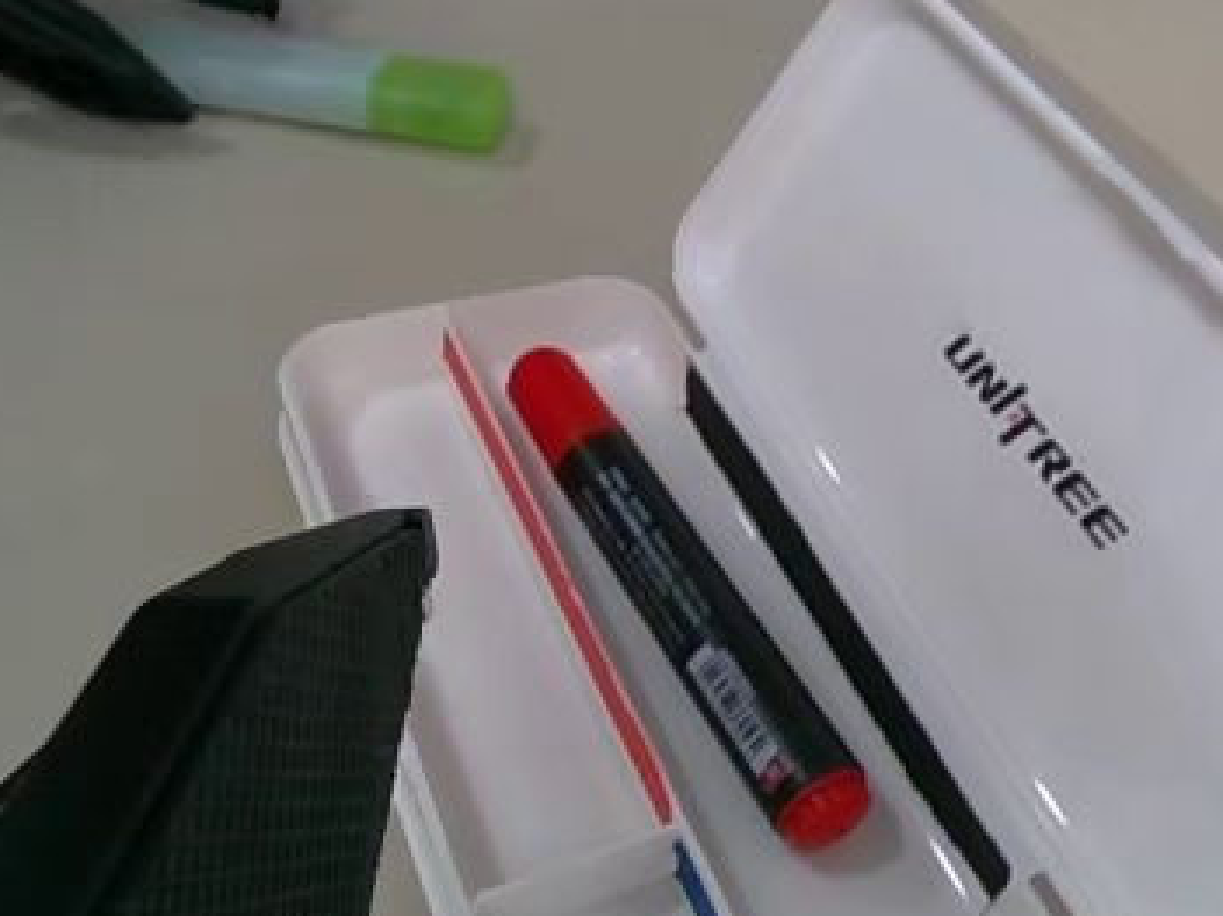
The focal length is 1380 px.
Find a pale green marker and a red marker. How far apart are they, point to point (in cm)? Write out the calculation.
Pale green marker: at (451, 106), depth ≈ 37.1 cm
Red marker: at (785, 750), depth ≈ 23.8 cm
Offset across the image ≈ 17.0 cm
Depth offset = 37.1 − 23.8 = 13.3 cm
Straight-line distance = √(offset across the image² + depth offset²) = √(17.0² + 13.3²) = 21.6 cm
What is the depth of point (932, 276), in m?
0.27
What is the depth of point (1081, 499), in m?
0.24
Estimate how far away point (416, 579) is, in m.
0.10
